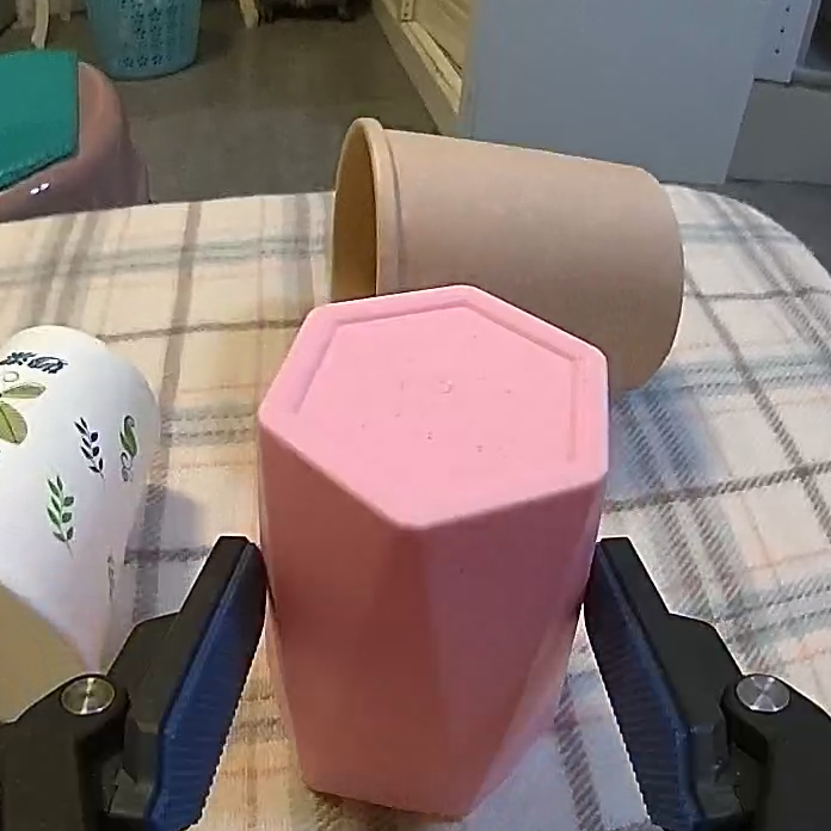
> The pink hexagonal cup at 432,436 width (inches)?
1.8 in.
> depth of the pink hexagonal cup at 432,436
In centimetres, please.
9.4 cm.
